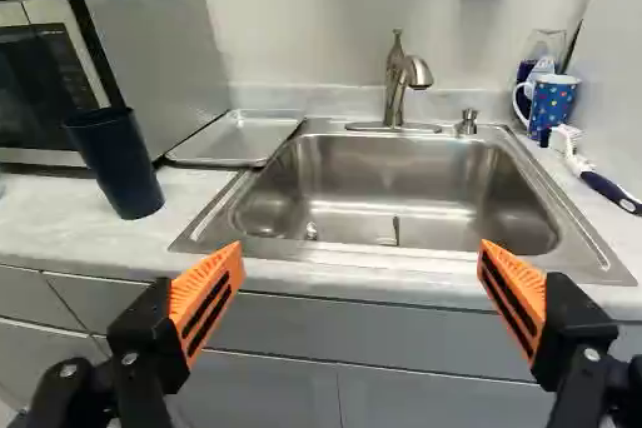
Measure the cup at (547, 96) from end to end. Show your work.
True size ≈ 11.0 cm
Edge pixels: (537, 77), (562, 122)
Size in pixels = √((562 − 537)² + (122 − 77)²) = 51 px
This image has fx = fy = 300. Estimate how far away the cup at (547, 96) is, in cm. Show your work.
Depth = focal length × true size / size in pixels = 300 × 11.0 / 51 = 64.7 cm
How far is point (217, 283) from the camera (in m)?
0.147
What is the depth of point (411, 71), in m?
0.520
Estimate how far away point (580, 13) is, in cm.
64.4
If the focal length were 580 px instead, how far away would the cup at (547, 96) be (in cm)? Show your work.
Depth = focal length × true size / size in pixels = 580 × 11.0 / 51 = 125.1 cm
